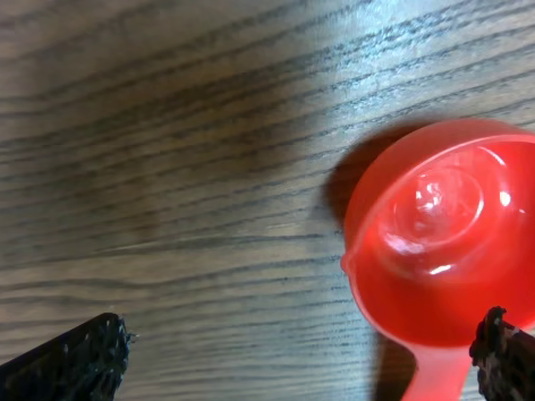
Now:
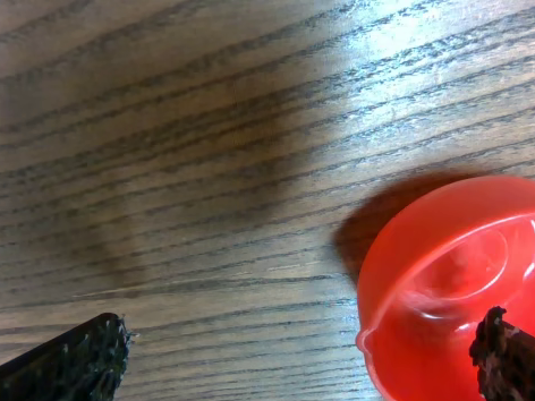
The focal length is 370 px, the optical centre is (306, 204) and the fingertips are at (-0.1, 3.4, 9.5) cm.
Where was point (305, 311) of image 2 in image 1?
[300, 268]
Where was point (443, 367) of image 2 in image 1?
[427, 305]
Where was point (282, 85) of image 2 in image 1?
[279, 58]
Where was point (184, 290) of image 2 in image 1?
[191, 247]
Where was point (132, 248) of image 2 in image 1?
[144, 207]
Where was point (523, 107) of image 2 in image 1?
[492, 78]
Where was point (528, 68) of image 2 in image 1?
[497, 44]
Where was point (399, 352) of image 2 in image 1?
[384, 288]
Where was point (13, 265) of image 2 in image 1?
[37, 223]
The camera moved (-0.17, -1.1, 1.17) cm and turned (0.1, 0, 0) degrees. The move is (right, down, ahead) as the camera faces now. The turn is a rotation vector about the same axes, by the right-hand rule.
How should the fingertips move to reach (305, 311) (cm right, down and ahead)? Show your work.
Match in image 1: (300, 268)
Lens distortion: small
Without the rotation = (300, 268) rotated by (-0.1, 0, 0) degrees = (300, 269)
Parallax in y = 269 − 311 = -42 px
Pixels from centre = 269 − 204 = 65 px
Depth = (focal length × move down − pixels from centre × move ahead) ÷ parallax = (370 × (-1.1) − 65 × 1.17) ÷ (-42) = (-407 − 76.05) ÷ (-42) = -483.05 ÷ (-42) = 11.5 cm
Right of the camera = (x − centre x) × depth ÷ focal length = (305 − 306) × 11.5 ÷ 370 = 0.0 cm
Down from the camera = (y − centre y) × depth ÷ focal length = (311 − 204) × 11.5 ÷ 370 = 3.3 cm
Offset = (right, down, depth) − fingertips = (0.0, 3.3, 11.5) − (-0.1, 3.4, 9.5) = (0.1, -0.1, 2.0) cm
Between the fingers? no
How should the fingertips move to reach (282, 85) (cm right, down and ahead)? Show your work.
Match in image 1: (279, 58)
Lens distortion: small
Without the rotation = (279, 58) rotated by (-0.1, 0, 0) degrees = (279, 59)
Parallax in y = 59 − 85 = -26 px
Pixels from centre = 59 − 204 = -145 px
Depth = (focal length × move down − pixels from centre × move ahead) ÷ parallax = (370 × (-1.1) − (-145) × 1.17) ÷ (-26) = (-407 − (-169.65)) ÷ (-26) = -237.35 ÷ (-26) = 9.1 cm
Right of the camera = (x − centre x) × depth ÷ focal length = (282 − 306) × 9.1 ÷ 370 = -0.6 cm
Down from the camera = (y − centre y) × depth ÷ focal length = (85 − 204) × 9.1 ÷ 370 = -2.9 cm
Offset = (right, down, depth) − fingertips = (-0.6, -2.9, 9.1) − (-0.1, 3.4, 9.5) = (-0.5, -6.3, -0.4) cm
Between the fingers? no
